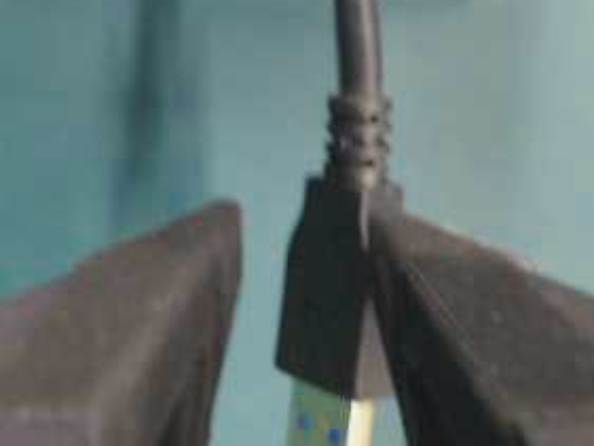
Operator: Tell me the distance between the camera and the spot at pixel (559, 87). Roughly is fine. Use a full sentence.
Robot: The depth of the spot at pixel (559, 87) is 21 cm.
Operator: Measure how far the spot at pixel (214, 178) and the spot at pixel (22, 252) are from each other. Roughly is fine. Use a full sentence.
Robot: In the real scene, the spot at pixel (214, 178) and the spot at pixel (22, 252) are separated by 3 cm, point to point.
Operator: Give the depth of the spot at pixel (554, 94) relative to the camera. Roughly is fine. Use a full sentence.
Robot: From the viewpoint of this photo, the spot at pixel (554, 94) is 21 cm away.
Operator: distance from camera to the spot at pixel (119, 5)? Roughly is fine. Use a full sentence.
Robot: The range from the camera to the spot at pixel (119, 5) is 19 cm.
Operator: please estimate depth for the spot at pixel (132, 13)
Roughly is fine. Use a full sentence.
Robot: The camera depth at the spot at pixel (132, 13) is 19 cm.
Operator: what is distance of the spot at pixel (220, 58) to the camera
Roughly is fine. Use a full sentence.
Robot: The distance from the camera to the spot at pixel (220, 58) is 20 cm.
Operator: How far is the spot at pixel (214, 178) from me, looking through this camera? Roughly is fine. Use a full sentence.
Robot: Along the camera's viewing axis, the spot at pixel (214, 178) is 20 cm out.
